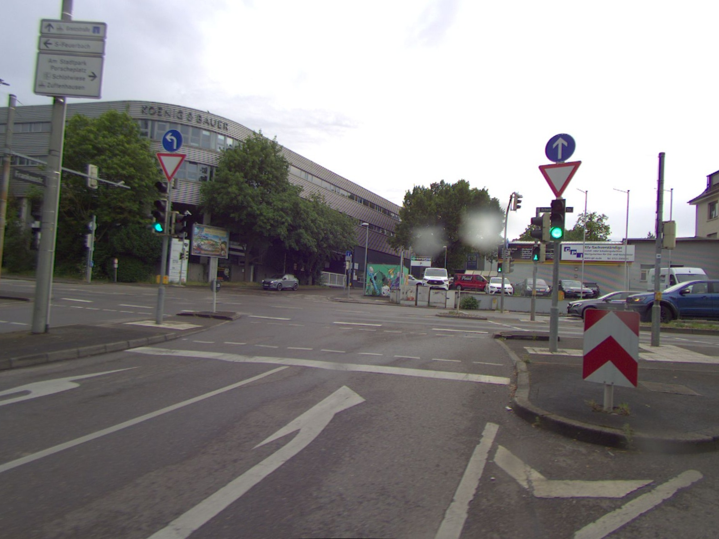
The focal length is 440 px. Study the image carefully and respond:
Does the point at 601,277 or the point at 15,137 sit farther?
the point at 601,277

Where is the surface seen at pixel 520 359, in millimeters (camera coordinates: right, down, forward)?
(2666, 1436, 7429)

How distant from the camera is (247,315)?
44.9 feet

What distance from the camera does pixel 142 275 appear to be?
39.0 m

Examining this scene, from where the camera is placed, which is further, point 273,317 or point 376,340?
point 273,317

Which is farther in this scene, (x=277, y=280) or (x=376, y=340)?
(x=277, y=280)

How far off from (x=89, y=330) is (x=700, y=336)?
14.6 metres

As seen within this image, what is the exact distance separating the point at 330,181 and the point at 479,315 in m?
52.4

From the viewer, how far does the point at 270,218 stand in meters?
41.8

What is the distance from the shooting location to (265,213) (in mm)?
41403

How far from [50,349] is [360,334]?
19.9ft

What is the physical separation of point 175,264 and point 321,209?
19673mm

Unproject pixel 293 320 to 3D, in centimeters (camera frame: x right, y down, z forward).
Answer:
(-196, 145, 1299)

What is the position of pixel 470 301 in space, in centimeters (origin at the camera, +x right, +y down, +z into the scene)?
(773, 215, 3109)

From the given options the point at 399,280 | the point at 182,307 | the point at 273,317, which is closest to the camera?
the point at 273,317

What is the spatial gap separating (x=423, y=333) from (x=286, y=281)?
33792 millimetres

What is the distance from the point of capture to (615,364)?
4.65 metres

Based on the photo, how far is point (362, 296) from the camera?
34.2 m

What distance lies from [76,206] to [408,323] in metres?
38.0

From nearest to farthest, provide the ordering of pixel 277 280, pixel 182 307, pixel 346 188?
pixel 182 307 → pixel 277 280 → pixel 346 188

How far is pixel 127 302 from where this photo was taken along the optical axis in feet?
53.2

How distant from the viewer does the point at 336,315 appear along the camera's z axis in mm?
14672

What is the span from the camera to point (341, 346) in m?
8.61
